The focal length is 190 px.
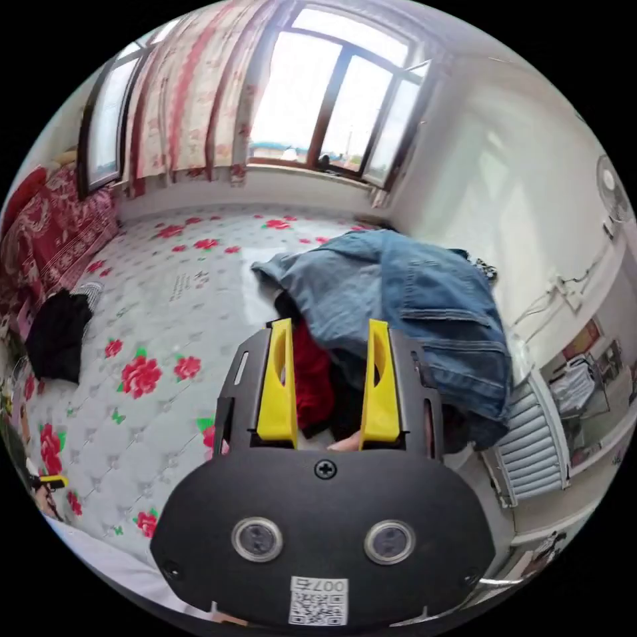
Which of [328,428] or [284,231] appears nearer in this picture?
[328,428]

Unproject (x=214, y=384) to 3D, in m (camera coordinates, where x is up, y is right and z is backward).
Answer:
(-0.162, -0.258, -0.409)

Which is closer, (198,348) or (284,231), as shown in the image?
(198,348)

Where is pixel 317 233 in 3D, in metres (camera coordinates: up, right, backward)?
(0.555, -0.007, -1.164)

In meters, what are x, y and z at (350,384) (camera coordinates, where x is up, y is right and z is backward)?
(-0.135, 0.066, -0.372)

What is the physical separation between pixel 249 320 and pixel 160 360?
0.30m

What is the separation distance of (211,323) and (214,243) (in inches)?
21.88

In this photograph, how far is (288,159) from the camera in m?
1.21

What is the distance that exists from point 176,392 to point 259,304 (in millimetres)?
377

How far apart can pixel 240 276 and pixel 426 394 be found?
0.76 meters

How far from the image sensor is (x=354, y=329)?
30.6 centimetres

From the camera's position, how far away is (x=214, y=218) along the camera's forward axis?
1.05 meters

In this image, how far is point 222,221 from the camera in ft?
3.43

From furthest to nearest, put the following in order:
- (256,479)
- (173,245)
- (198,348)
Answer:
(173,245)
(198,348)
(256,479)

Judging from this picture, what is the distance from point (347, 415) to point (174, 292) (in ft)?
2.32

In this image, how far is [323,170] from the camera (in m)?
1.34

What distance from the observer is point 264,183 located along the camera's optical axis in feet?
3.91

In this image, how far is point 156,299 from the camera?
0.54 metres

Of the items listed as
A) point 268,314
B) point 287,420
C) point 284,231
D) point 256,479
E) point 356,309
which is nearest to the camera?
point 256,479

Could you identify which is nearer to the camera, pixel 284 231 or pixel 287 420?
pixel 287 420

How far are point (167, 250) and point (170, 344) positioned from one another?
61.6 centimetres

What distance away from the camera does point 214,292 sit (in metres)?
0.62

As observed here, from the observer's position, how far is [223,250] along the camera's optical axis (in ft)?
2.69
